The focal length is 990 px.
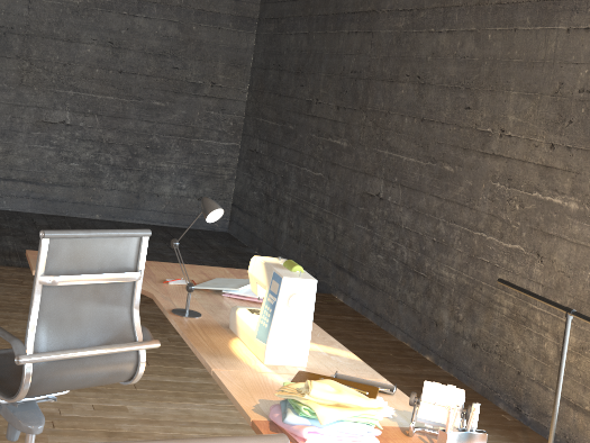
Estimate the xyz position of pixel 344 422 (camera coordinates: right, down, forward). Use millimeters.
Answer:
(112, 465, 2432)

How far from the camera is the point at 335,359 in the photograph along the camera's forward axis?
3206 millimetres

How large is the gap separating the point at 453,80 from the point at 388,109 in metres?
0.93

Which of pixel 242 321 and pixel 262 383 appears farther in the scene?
pixel 242 321

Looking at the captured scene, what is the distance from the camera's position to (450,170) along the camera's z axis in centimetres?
634

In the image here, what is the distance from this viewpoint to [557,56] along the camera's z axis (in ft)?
17.5

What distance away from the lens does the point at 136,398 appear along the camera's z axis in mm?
4793

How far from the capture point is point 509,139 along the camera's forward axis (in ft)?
18.8

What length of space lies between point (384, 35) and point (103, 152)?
386 cm

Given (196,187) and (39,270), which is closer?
(39,270)

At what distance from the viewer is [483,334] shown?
19.2 ft

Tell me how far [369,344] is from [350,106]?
2159 millimetres

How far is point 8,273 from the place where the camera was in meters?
6.85

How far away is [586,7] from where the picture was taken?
5.14 metres

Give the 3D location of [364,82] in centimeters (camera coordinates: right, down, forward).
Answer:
(54, -107, 767)

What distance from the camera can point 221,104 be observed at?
1045cm

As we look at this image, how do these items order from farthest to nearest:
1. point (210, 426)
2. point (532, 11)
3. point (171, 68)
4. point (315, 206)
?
point (171, 68) > point (315, 206) > point (532, 11) > point (210, 426)

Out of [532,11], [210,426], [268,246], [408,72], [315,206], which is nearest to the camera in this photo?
[210,426]

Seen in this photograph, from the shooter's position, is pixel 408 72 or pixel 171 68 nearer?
pixel 408 72

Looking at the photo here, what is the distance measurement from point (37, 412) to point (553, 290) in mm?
2849

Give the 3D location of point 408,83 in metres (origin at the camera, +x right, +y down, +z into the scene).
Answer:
(0.79, -0.96, 6.97)

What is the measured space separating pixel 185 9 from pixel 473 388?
567cm

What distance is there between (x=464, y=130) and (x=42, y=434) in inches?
128
